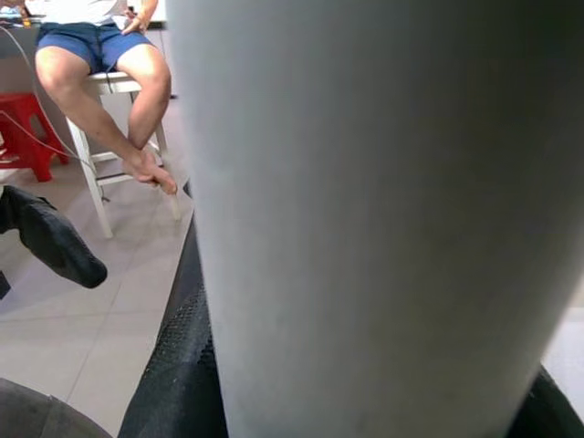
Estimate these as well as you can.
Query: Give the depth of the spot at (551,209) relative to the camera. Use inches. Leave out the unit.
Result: 1.8
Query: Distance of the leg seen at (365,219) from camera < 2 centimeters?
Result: no
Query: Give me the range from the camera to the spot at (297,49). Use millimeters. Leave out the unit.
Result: 43
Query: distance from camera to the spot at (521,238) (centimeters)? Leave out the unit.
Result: 4.7
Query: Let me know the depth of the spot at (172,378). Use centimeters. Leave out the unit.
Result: 6.3
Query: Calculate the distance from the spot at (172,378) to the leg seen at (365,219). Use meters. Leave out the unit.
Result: 0.043
